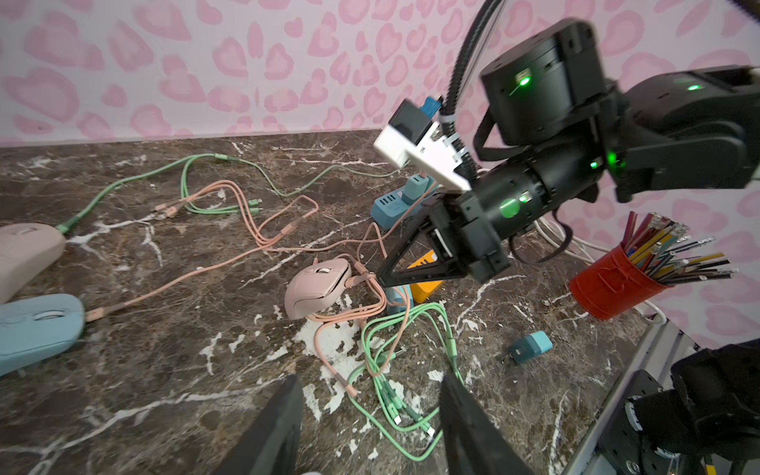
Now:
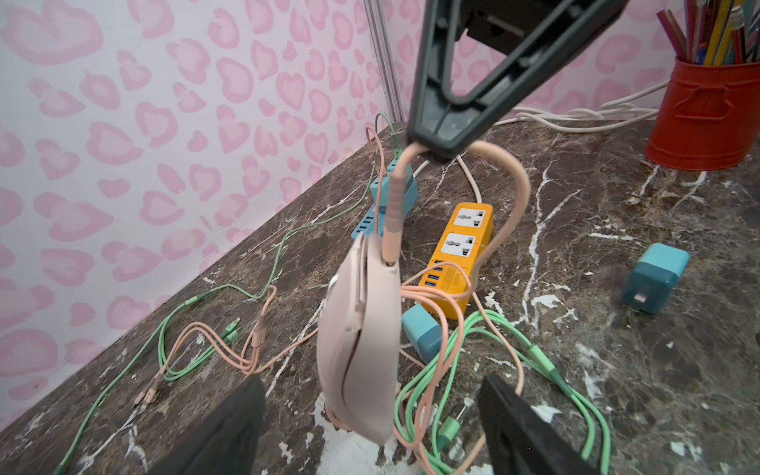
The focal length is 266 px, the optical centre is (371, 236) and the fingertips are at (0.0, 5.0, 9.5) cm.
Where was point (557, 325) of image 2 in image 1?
[469, 340]
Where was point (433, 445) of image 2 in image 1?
[375, 358]
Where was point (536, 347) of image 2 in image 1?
[453, 340]
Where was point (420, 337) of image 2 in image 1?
[394, 299]
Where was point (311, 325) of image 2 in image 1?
[318, 244]
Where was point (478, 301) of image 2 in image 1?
[434, 299]
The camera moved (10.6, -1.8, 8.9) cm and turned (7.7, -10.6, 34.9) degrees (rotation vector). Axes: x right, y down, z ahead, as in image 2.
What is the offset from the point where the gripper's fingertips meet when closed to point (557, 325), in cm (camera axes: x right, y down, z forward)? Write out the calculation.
In image 1: (469, 340)
Lens distortion: small, but non-square pixels can throw off triangulation
Depth by eye ≈ 25.6 cm
Right of the camera ≈ 17.9 cm
Down from the camera ≈ 8.1 cm
From the fingertips = (right, down, depth) - fingertips = (17.9, 8.1, 25.6) - (0.0, 5.0, 9.5) = (17.9, 3.1, 16.1) cm
Would the fingertips close on that exact spot? no
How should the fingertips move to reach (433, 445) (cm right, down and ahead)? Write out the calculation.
In image 1: (375, 358)
Lens distortion: small, but non-square pixels can throw off triangulation
Depth by eye ≈ 21.2 cm
Right of the camera ≈ 5.0 cm
Down from the camera ≈ 15.7 cm
From the fingertips = (right, down, depth) - fingertips = (5.0, 15.7, 21.2) - (0.0, 5.0, 9.5) = (5.0, 10.7, 11.7) cm
Would the fingertips close on that exact spot? no
